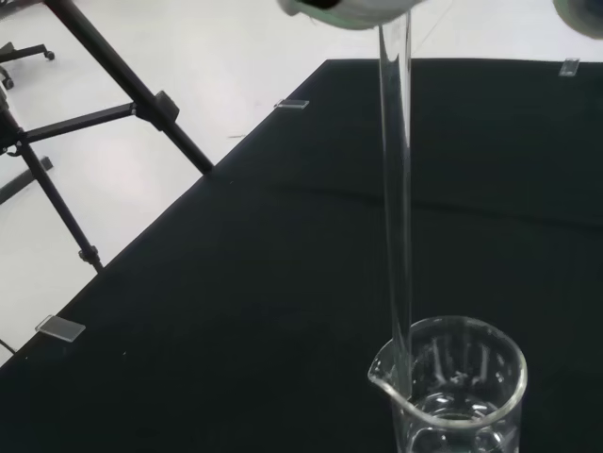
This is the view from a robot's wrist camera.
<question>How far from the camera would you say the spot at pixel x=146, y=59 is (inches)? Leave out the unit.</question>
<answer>123.7</answer>
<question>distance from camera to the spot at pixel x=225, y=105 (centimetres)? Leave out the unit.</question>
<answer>250.5</answer>
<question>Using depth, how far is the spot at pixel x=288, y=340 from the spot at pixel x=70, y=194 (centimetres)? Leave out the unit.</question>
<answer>194.2</answer>
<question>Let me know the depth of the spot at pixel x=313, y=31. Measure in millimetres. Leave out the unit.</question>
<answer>3060</answer>
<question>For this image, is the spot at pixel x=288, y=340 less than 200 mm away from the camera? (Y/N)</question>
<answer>N</answer>
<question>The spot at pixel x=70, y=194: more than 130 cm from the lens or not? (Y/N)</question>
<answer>Y</answer>
